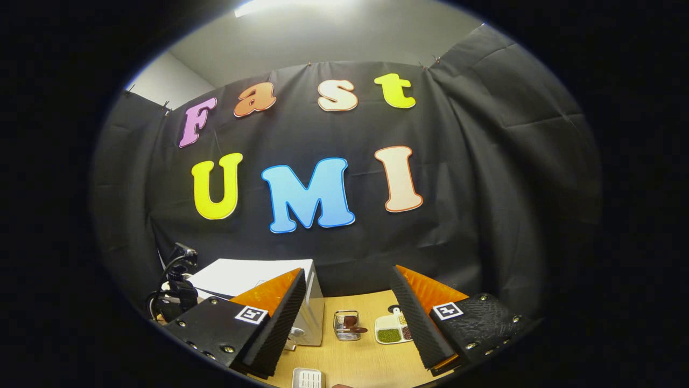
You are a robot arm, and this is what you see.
Is the surface at <484, 189> located more distant from the camera compared to the microwave at <253, 272>? Reply YES or NO.
YES
For this image, determine the depth of the surface at <449, 153>. (in cm)
63.9 centimetres
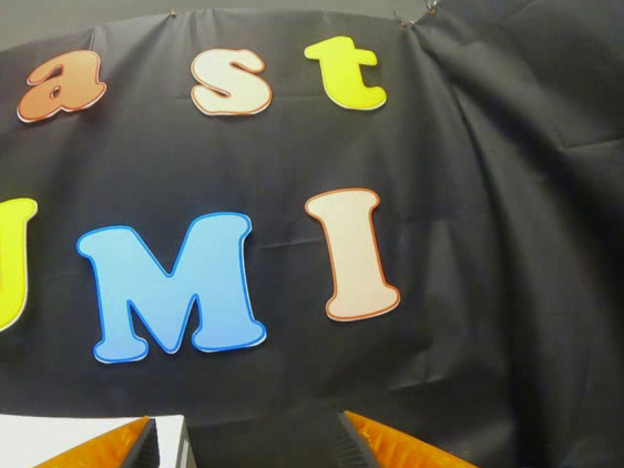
Is the surface at <112, 423> located more distant from the camera compared to the surface at <100, 187>? Reply YES or NO.
NO
For this image, determine the depth of the surface at <511, 220>. (in cm)
71.7 centimetres
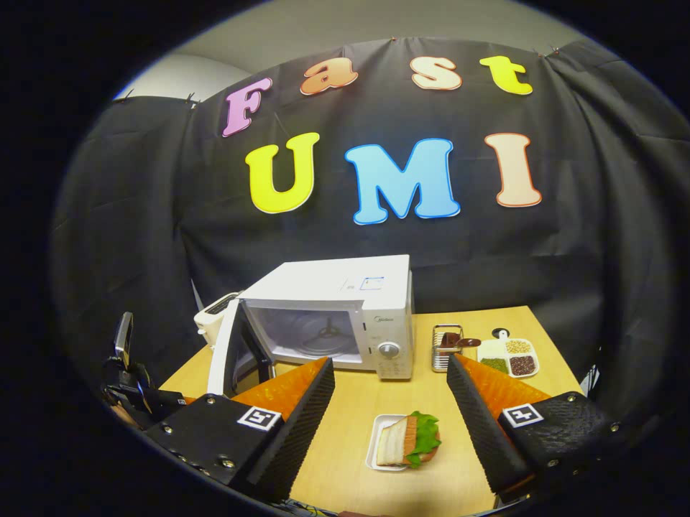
Is the microwave at <338, 316> located more distant from the camera compared to the surface at <382, 310>? Reply YES or NO.
YES
For this image, determine the depth of the small dish at <509, 357>. (in cm)
39.2 centimetres
